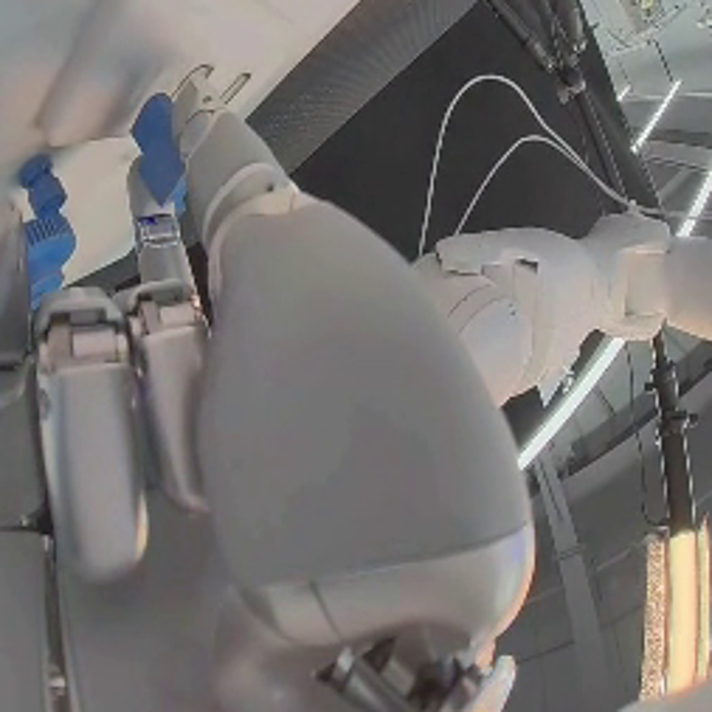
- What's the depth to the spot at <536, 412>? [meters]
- About 1.233 m.
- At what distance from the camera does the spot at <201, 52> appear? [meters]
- Looks like 0.107 m.
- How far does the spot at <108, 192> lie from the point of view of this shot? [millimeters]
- Its depth is about 161 mm.
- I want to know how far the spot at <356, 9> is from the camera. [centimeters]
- Roughly 20.1 cm from the viewpoint.
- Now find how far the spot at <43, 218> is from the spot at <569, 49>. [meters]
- They're about 0.741 m apart.
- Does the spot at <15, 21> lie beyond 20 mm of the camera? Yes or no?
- yes
